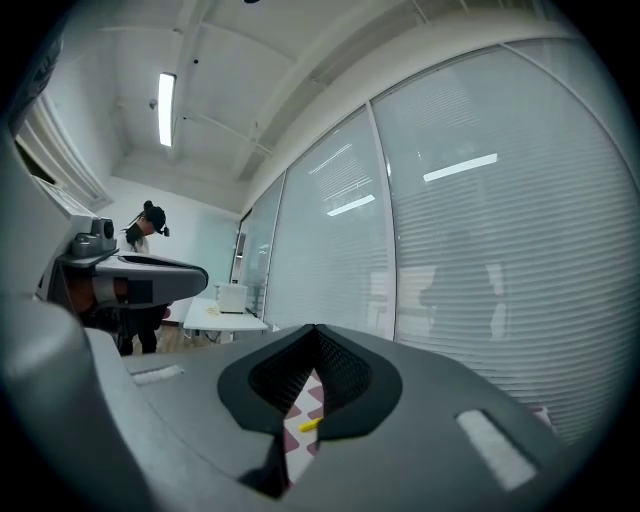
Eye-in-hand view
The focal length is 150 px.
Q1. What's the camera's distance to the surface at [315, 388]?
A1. approx. 39 cm

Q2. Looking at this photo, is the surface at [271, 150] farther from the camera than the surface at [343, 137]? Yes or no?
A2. yes

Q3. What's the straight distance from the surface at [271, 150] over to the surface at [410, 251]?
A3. approx. 287 cm

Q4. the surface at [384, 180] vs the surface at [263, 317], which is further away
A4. the surface at [263, 317]

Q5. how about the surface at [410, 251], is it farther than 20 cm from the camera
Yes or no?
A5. yes

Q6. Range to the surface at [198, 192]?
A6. approx. 246 cm

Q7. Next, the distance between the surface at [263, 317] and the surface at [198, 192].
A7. approx. 295 cm

